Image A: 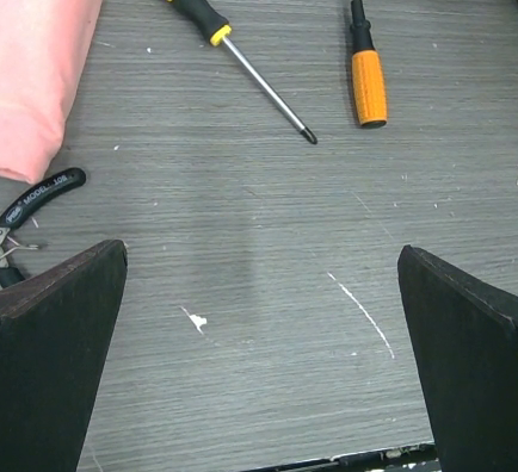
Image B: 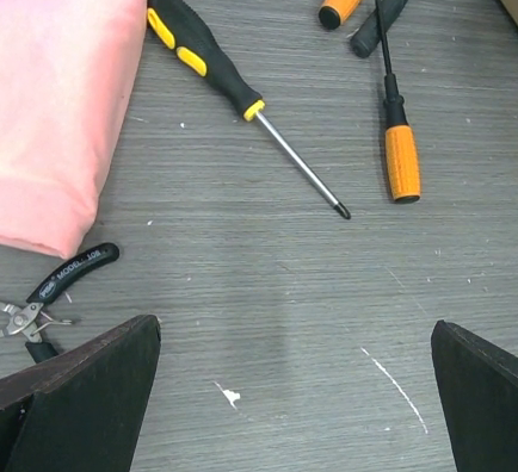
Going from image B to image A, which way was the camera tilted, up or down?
Down

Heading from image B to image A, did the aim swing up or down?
Down

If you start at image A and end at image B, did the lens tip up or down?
Up

